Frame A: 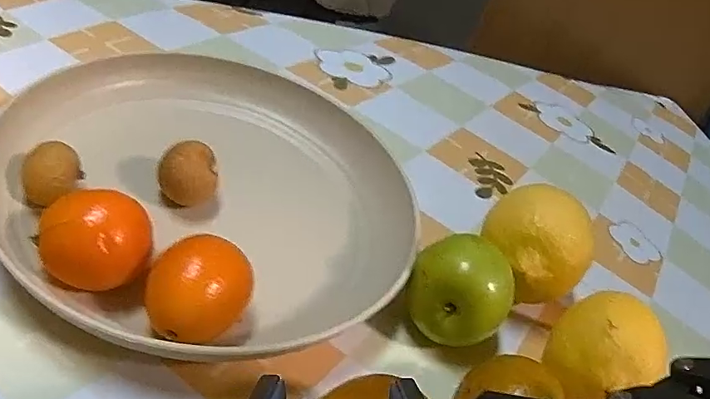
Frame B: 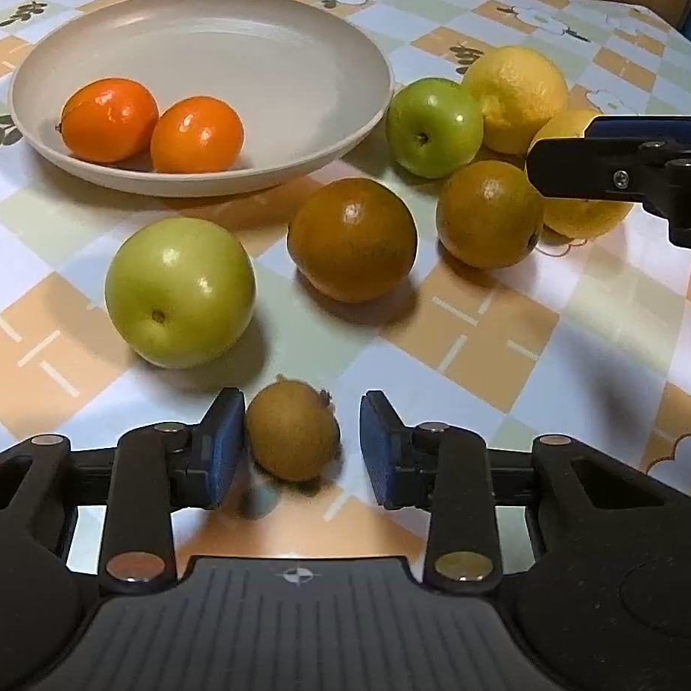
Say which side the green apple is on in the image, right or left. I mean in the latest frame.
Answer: left
